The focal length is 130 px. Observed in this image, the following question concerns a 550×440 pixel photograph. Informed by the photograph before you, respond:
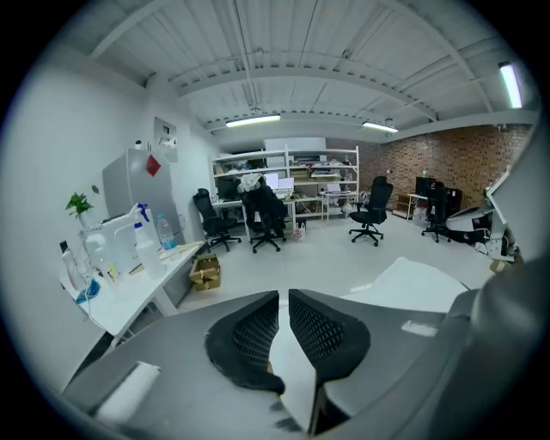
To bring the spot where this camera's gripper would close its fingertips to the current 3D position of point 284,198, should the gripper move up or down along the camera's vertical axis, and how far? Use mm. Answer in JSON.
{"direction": "up", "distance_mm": 509}

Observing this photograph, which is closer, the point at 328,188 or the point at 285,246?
the point at 285,246

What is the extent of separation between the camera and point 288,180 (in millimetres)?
2562

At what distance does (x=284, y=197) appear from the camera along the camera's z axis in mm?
2366

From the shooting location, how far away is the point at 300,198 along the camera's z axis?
321.1 cm

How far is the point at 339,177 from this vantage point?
2.992m

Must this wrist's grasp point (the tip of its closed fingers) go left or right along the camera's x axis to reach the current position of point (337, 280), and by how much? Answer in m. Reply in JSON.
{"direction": "right", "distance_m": 0.652}

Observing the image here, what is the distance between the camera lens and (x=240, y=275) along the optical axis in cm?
151.0

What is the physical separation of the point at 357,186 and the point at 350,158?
2.296 m

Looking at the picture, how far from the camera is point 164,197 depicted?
0.986 m

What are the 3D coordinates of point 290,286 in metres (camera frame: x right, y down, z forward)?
(0.140, 0.684, 1.291)

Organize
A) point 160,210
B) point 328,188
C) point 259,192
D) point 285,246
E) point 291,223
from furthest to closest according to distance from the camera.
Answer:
1. point 328,188
2. point 291,223
3. point 285,246
4. point 259,192
5. point 160,210

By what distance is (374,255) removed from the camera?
1.591 m

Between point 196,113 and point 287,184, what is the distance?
2606mm

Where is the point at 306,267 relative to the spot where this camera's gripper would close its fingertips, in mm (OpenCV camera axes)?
(356, 520, 1461)

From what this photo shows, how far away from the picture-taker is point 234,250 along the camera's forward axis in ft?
6.989

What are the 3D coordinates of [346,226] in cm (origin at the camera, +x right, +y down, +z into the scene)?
(156.3, 8.6, 272.3)

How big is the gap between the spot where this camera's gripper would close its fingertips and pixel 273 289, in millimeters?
1336

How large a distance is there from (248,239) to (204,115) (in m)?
3.017

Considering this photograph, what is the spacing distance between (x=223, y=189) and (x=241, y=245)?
4.848 feet

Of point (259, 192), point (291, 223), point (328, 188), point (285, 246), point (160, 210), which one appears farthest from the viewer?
point (328, 188)

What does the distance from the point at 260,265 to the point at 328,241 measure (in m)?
1.236

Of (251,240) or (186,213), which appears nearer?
(186,213)

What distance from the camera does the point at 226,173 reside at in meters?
2.966

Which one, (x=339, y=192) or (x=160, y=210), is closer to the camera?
(x=160, y=210)

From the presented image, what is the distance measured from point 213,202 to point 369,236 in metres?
3.357

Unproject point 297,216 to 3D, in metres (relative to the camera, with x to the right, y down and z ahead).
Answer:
(0.520, -0.170, 3.314)
